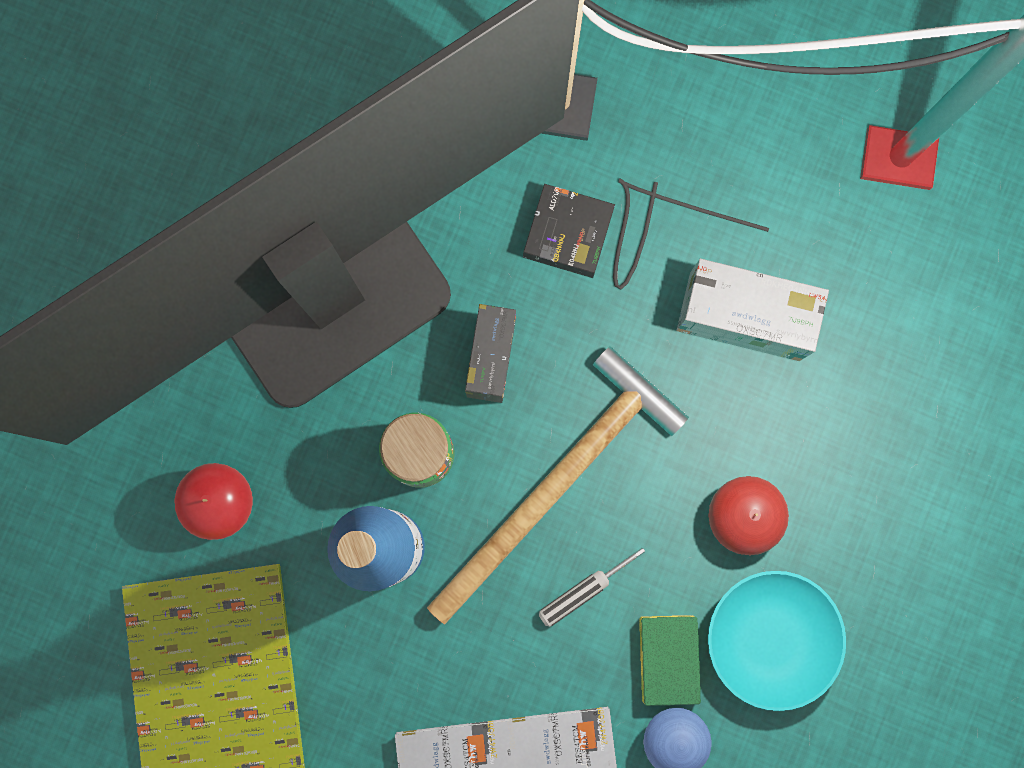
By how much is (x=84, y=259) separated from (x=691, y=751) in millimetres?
801

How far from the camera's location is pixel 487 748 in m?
1.375

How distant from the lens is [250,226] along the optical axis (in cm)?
107.8

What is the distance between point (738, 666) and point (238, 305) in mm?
614

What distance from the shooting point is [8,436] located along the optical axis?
142.7 centimetres

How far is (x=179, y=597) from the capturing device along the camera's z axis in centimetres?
139.7

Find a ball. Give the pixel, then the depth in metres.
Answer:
(677, 740), 1.330 metres

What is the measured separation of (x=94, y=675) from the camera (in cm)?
140.0

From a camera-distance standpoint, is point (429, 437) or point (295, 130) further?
point (295, 130)

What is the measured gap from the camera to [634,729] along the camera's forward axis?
1.396 meters

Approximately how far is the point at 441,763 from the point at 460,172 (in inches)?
23.04

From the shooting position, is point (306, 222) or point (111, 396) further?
point (111, 396)

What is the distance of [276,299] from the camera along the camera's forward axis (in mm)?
1325

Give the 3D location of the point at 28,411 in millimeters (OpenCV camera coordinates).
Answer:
(-408, 23, 1159)

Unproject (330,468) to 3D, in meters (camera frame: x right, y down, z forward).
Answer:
(-0.188, 0.088, 1.425)

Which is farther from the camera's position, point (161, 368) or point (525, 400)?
point (525, 400)

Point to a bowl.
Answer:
(777, 640)

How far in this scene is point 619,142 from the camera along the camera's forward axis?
4.805ft

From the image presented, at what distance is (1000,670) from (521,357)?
586mm
